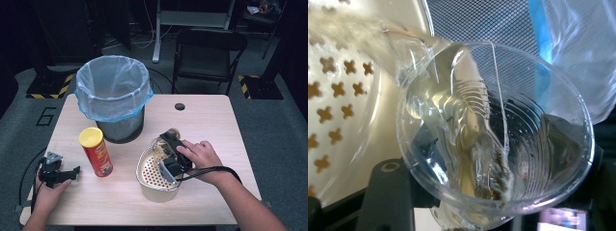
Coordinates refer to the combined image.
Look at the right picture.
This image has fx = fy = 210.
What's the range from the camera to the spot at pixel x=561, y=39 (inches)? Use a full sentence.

Looking through the camera, the spot at pixel x=561, y=39 is about 7.7 inches away.

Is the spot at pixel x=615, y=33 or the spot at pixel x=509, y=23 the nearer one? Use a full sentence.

Of the two, the spot at pixel x=615, y=33 and the spot at pixel x=509, y=23, the one nearest the camera is the spot at pixel x=615, y=33.

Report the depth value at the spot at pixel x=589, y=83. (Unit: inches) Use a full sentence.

The scene depth at the spot at pixel x=589, y=83 is 8.2 inches.

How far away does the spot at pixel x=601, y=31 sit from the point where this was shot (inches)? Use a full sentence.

The estimated depth of the spot at pixel x=601, y=31 from the camera is 7.3 inches.

